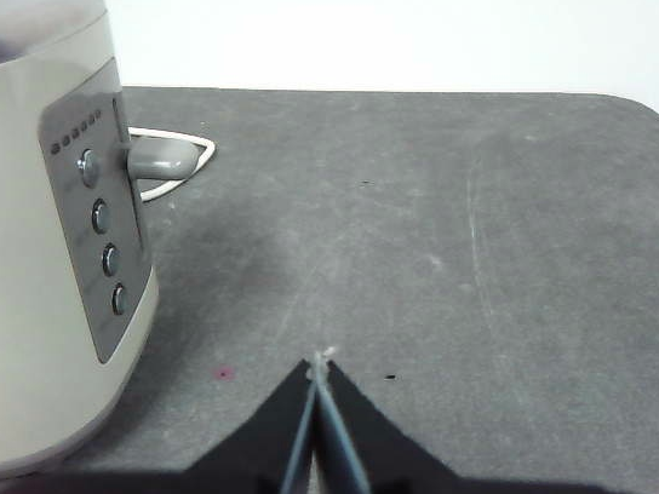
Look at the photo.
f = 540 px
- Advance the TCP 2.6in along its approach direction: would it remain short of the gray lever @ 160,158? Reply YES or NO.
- YES
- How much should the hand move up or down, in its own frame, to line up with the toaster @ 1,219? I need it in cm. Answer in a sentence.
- The up/down move of the end effector in its own frame that lines it up with the toaster @ 1,219 is 2.4cm up.
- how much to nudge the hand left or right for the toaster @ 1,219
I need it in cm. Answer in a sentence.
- Centering the tool tip on the toaster @ 1,219 calls for a sideways translation of 10.1cm left.
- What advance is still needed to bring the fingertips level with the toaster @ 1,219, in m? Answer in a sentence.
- The along-axis distance from the fingertips to the toaster @ 1,219 works out to 0.050m.
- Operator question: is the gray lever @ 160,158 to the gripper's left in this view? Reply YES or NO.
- YES
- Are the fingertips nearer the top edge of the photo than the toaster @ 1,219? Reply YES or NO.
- NO.
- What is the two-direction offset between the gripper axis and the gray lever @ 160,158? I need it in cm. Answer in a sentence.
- In the gripper's frame, pointing the fingers straight at the gray lever @ 160,158 calls for a shift of 7.5cm left and 2.8cm up.
